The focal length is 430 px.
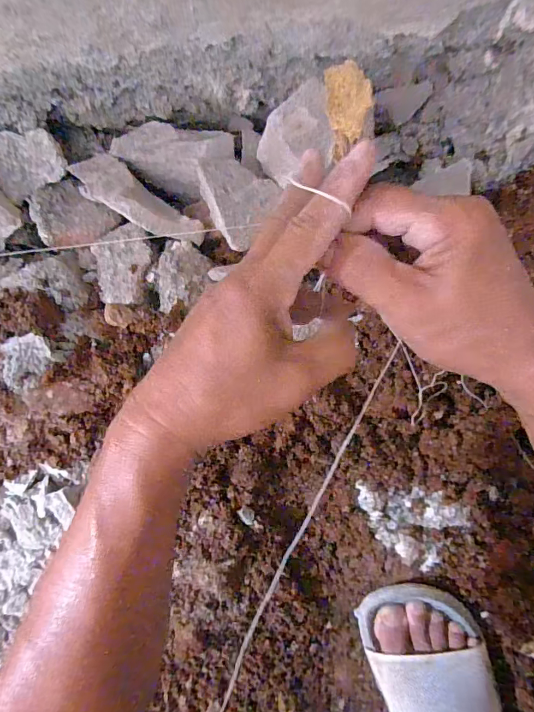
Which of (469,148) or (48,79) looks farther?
(469,148)

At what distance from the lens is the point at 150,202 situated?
16.73 inches

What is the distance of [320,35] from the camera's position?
1.210 ft

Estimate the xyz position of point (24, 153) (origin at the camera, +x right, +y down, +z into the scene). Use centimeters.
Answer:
(-24.4, -20.3, 43.1)

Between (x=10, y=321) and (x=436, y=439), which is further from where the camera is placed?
(x=10, y=321)

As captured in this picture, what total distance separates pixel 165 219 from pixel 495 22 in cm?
34.0

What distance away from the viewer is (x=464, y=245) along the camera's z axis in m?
0.179

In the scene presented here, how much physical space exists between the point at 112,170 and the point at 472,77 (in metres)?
0.361

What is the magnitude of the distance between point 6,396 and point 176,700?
14.33 inches

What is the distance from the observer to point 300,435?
42.4 centimetres

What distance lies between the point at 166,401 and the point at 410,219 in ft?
0.432

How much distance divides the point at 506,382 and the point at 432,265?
0.064 m

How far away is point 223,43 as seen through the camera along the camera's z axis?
365 millimetres

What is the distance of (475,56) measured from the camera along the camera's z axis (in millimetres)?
403

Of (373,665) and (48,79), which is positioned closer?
(48,79)

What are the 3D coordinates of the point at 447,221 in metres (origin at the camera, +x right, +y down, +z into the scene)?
(0.075, -0.056, 0.179)

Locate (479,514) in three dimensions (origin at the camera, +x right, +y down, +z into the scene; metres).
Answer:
(0.208, 0.155, 0.420)

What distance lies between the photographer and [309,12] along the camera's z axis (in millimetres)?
347

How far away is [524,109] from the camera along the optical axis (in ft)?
1.399

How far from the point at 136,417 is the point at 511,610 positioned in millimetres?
428

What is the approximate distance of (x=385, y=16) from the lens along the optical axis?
35.9 cm
